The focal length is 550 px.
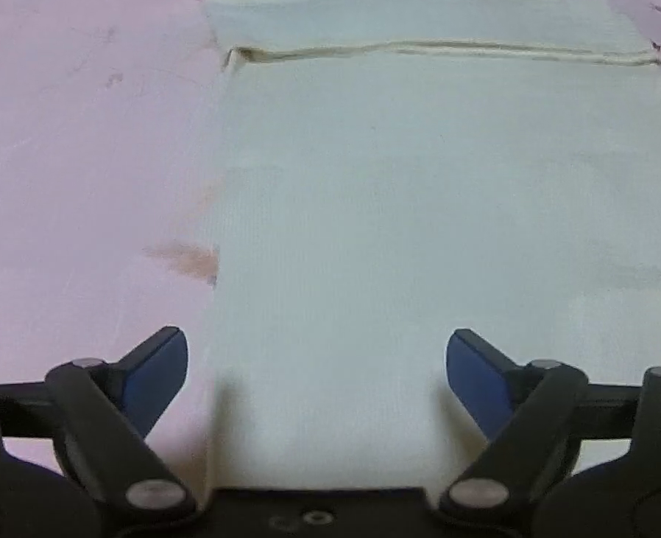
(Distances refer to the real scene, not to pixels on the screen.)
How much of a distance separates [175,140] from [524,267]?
0.21 metres

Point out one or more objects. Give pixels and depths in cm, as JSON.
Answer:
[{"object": "cream knit garment", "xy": [465, 180], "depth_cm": 29.4}]

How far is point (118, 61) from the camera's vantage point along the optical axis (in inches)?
14.72

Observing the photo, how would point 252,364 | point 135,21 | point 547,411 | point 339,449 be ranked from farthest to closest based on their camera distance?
point 135,21 > point 252,364 > point 339,449 > point 547,411

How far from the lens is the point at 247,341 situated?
0.22 metres

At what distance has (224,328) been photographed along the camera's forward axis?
8.95 inches

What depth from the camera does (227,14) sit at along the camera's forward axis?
42.2 centimetres

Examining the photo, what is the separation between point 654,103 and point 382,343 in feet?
1.02

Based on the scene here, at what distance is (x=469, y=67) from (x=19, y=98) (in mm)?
336

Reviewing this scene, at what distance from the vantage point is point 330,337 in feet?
0.74

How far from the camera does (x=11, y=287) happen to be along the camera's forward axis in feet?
0.77

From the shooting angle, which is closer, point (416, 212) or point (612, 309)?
point (612, 309)

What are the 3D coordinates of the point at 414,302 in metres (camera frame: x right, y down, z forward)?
(0.037, 0.015, 0.240)

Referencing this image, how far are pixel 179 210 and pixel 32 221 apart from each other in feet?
0.27

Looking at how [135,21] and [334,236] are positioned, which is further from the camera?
[135,21]

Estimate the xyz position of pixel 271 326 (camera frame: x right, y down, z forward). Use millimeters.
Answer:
(-25, 24, 229)

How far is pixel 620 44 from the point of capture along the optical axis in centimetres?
41.4

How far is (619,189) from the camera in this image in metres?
0.29
